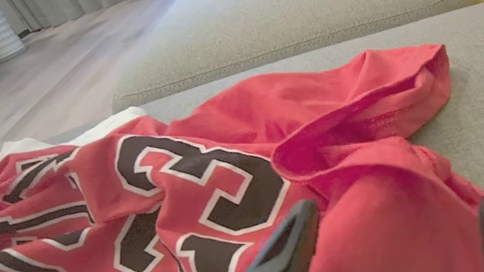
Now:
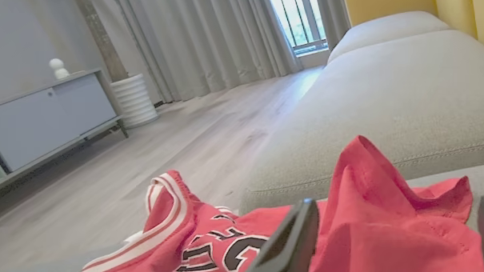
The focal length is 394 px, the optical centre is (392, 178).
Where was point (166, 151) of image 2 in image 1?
[42, 84]
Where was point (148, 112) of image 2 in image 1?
[12, 43]
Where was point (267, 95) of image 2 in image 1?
[153, 10]
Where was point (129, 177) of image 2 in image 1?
[0, 118]
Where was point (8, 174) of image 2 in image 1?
out of view
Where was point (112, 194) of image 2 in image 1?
out of view
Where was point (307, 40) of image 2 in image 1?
out of view
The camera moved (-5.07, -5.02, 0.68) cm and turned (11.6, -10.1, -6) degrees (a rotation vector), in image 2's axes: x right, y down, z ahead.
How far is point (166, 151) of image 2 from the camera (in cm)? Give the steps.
Same point in image 1: (42, 84)
Lens distortion: too large to triangulate
Depth by eye ≈ 217.5 cm
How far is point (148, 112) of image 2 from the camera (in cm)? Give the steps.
Same point in image 1: (12, 43)
Lens distortion: too large to triangulate
Depth by eye ≈ 301.7 cm
